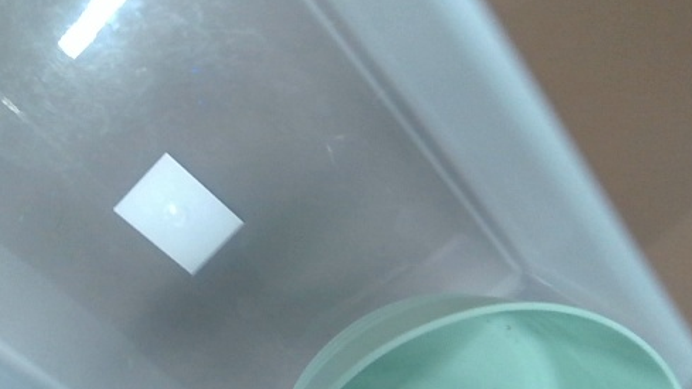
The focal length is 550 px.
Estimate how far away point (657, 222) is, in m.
0.289
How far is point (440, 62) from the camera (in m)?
0.240
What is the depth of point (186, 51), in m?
0.223
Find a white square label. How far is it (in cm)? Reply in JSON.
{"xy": [177, 212], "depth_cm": 24.6}
